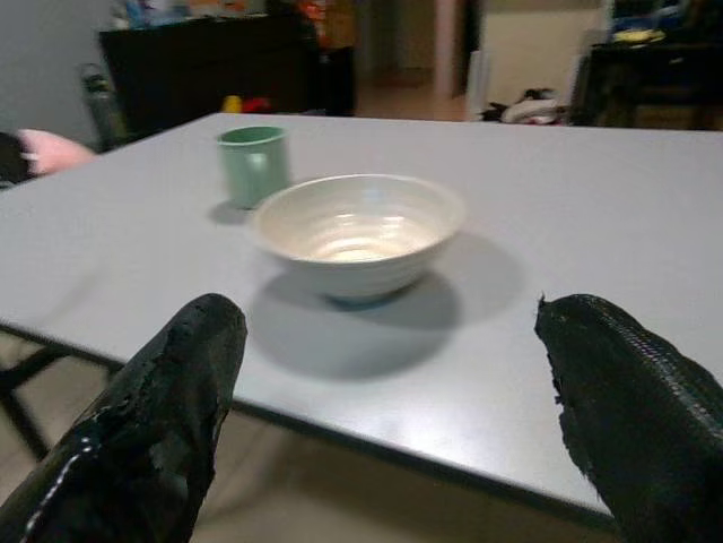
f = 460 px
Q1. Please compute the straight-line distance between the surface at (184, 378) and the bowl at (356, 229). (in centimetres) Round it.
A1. 33cm

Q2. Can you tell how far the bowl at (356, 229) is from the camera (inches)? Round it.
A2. 15in

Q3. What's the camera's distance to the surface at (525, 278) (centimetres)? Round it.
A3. 35cm

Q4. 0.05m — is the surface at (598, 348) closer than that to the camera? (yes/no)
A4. no

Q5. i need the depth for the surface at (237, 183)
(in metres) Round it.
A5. 0.50m

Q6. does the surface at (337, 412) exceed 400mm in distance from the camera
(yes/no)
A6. no

